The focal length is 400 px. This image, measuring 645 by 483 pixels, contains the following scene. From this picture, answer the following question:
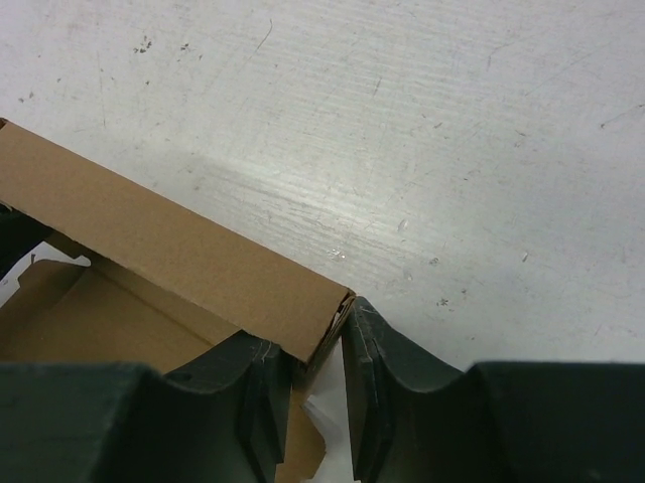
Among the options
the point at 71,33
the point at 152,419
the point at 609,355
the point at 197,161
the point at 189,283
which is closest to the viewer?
the point at 152,419

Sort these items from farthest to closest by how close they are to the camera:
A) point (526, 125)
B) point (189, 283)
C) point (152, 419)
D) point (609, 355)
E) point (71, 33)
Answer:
1. point (71, 33)
2. point (526, 125)
3. point (609, 355)
4. point (189, 283)
5. point (152, 419)

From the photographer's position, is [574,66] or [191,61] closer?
[574,66]

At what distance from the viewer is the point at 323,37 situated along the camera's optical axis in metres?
0.204

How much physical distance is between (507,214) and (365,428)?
0.405 ft

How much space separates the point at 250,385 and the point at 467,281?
0.127 meters

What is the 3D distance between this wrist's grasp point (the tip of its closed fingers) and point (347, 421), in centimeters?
6.6

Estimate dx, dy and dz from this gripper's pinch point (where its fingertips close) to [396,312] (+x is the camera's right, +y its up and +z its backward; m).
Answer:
(0.037, -0.013, -0.027)

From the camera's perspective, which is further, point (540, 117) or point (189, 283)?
point (540, 117)

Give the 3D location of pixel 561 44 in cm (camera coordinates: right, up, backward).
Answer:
(11.2, 9.1, -18.2)

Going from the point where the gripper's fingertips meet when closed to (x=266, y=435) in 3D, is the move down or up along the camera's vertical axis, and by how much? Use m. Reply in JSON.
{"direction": "down", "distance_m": 0.024}

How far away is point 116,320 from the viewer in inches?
7.22

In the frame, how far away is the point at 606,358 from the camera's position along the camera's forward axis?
0.159 metres

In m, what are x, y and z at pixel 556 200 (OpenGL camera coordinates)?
(0.103, 0.017, -0.171)

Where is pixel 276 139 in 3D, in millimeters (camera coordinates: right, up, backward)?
(-22, 51, -200)

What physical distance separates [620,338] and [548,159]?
8.0 cm

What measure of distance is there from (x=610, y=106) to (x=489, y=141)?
0.053m

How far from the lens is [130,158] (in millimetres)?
213

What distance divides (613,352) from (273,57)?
20.7 centimetres

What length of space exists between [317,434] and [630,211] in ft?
0.538

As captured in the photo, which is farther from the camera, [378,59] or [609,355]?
[378,59]

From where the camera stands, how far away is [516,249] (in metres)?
0.171

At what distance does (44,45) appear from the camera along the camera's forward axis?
0.236 m

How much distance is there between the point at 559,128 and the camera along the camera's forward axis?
0.176 meters

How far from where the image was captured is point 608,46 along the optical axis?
0.584 ft

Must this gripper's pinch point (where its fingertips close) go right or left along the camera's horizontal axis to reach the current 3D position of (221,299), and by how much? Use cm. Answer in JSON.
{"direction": "left", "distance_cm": 2.3}

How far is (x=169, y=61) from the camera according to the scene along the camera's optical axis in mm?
218
